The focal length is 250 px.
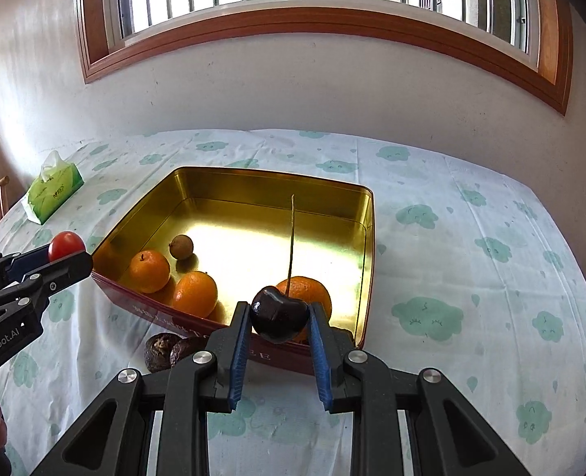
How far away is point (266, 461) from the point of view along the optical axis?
0.375ft

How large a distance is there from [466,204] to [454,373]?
0.270 m

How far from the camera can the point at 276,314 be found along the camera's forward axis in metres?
0.105

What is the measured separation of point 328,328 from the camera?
0.092m

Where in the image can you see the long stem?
(291, 244)

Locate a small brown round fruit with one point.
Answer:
(181, 247)

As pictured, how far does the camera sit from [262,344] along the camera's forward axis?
0.139 m

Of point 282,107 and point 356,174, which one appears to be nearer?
point 356,174

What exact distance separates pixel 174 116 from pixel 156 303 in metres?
0.688

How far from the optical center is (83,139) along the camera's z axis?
0.747 m

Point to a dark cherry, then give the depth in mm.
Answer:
(279, 319), 104 mm

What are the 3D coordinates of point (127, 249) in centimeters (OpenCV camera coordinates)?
(-17.4, 1.2, 22.4)

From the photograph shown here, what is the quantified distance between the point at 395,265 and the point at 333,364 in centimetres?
18.9

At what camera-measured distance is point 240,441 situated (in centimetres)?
12.4

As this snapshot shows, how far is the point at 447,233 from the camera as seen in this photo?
0.271m

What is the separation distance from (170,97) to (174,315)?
0.700 metres

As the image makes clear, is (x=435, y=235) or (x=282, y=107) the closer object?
(x=435, y=235)

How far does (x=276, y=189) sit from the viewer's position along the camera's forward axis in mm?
279

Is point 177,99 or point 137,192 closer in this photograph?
point 137,192

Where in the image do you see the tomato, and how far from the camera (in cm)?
(66, 244), 11.5 cm

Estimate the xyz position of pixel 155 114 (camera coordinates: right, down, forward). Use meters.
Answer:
(-0.423, -0.391, 0.636)
